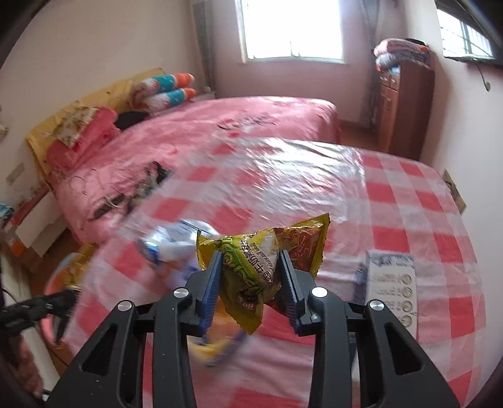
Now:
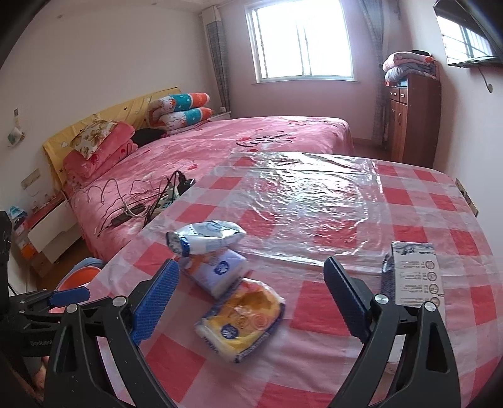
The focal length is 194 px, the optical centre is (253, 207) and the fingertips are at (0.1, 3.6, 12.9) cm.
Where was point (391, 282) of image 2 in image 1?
[362, 296]
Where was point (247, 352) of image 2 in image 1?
[218, 358]
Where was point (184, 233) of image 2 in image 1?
[153, 238]
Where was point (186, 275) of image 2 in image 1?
[160, 280]
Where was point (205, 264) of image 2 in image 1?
[174, 269]
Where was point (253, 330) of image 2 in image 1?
[221, 337]
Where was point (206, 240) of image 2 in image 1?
[174, 246]
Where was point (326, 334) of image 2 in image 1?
[292, 342]
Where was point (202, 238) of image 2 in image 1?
[170, 243]
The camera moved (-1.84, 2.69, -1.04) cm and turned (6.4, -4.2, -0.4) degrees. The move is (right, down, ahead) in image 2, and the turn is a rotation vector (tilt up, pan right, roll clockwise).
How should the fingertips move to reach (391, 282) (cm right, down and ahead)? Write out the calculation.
Match in image 1: (362, 296)
Lens distortion: large, but it has little effect on this depth
Without the rotation = (362, 296) rotated by (-6.4, 4.2, 0.4) degrees = (389, 330)
Disparity in y = 330 - 282 = 48 px
Pixels from centre = 330 - 207 = 123 px
Depth = (focal length * move down - pixels from centre * move ahead) / disparity = (194 * 2.69 - 123 * (-1.04)) / 48 = (521.86 - (-127.92)) / 48 = 649.78 / 48 = 13.5 cm
Right of the camera ≈ 12.7 cm
Down from the camera ≈ 6.9 cm
From the fingertips = (right, down, depth) - fingertips = (12.7, 6.9, 13.5) - (0.1, 3.6, 12.9) = (12.6, 3.3, 0.6) cm
Would closing now pinch that exact spot? no
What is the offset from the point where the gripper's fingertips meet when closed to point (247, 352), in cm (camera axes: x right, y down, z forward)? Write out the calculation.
Match in image 1: (218, 358)
Lens distortion: too large to triangulate
Depth ≈ 12.4 cm
Right of the camera ≈ -0.5 cm
Down from the camera ≈ 11.6 cm
From the fingertips = (right, down, depth) - fingertips = (-0.5, 11.6, 12.4) - (0.1, 3.6, 12.9) = (-0.6, 8.0, -0.5) cm
Would closing now pinch that exact spot? no
